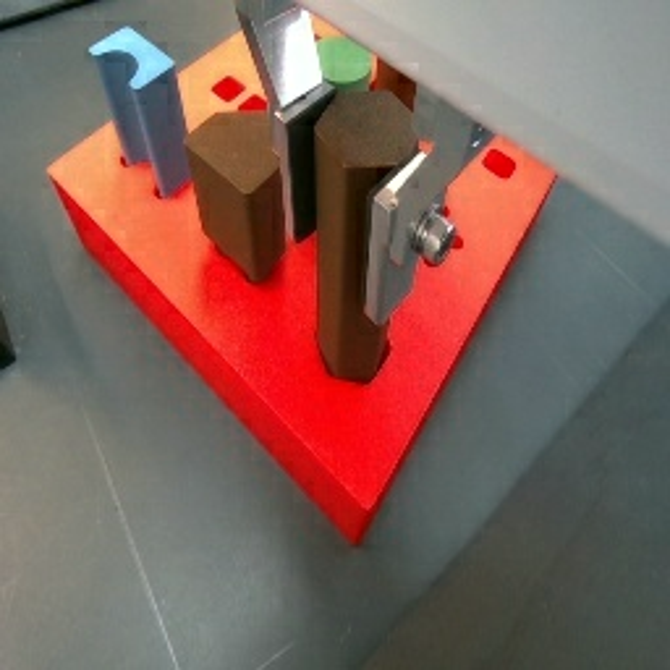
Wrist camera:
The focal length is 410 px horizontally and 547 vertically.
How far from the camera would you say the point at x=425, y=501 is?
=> approximately 0.212 m
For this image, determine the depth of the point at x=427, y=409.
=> approximately 0.186 m
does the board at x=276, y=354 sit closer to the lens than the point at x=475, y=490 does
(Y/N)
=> Y
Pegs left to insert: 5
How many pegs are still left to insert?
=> There are 5 pegs left to insert.
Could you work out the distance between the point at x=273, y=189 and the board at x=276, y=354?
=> approximately 0.055 m
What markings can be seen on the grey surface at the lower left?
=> There are thin, pale straight lines on the grey surface.
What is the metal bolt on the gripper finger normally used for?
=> Fastening parts together
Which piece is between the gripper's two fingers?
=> The tall brown six-sided peg is between the gripper's two fingers.
